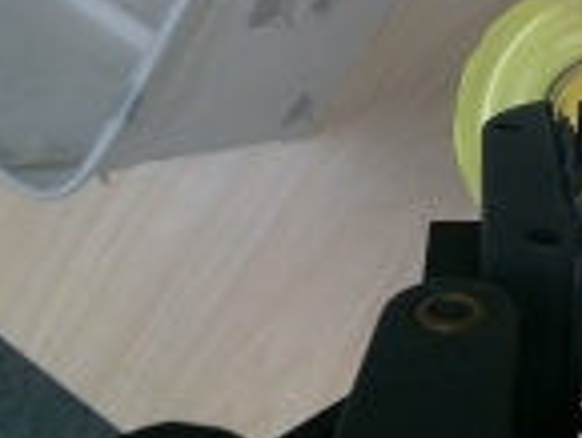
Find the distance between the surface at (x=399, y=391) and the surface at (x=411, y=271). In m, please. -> 0.369 m
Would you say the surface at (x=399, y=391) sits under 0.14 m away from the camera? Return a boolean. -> true
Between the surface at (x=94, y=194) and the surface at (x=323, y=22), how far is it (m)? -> 0.199 m
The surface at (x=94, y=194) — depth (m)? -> 0.490 m
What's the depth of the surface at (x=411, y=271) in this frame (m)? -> 0.432 m
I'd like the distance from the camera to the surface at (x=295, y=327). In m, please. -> 0.460 m
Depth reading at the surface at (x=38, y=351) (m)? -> 0.518 m
